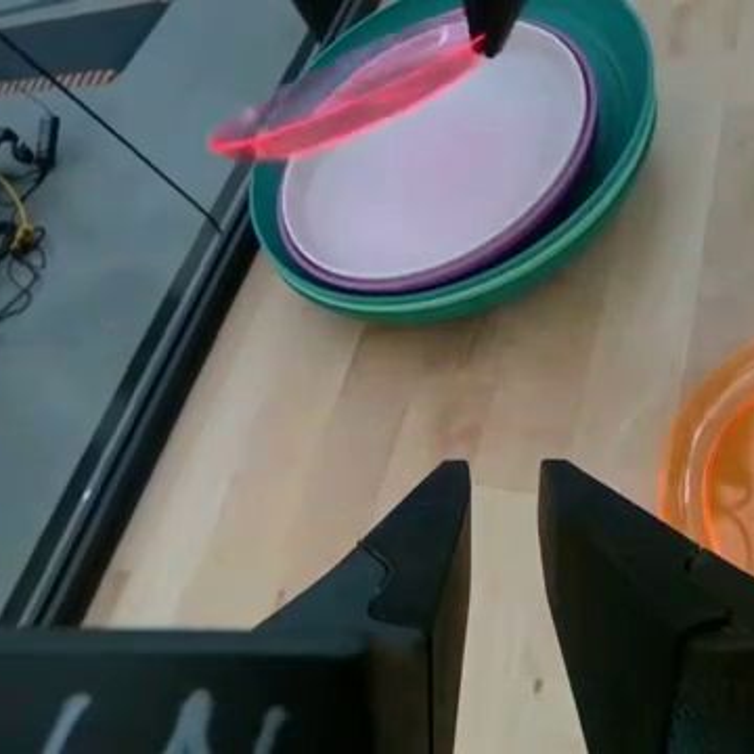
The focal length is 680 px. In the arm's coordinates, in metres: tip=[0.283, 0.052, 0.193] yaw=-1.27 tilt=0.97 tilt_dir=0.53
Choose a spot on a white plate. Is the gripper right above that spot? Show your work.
White plate: at (436, 170)
Spot straight below the gripper: (631, 694)
Offset right in the picture ≈ -0.064 m
Offset up in the picture ≈ 0.280 m
Picture right, in the arm's axes = (cos(yaw), sin(yaw)) = (cos(-1.27), sin(-1.27)) = (0.296, -0.955)
Picture up, in the arm's axes = (-sin(yaw), cos(yaw)) = (0.955, 0.296)
Move = offset right · picture right + offset up · picture up = -0.064 · (0.296, -0.955) + 0.280 · (0.955, 0.296) = (0.248, 0.144) m
Goal = tip + move = (0.283, 0.052) + (0.248, 0.144) = (0.531, 0.196) m
Distance to move = √(0.248² + 0.144²) = 0.287 m
Lined up (within 0.02 m)? 0.287 ≥ 0.02, so no
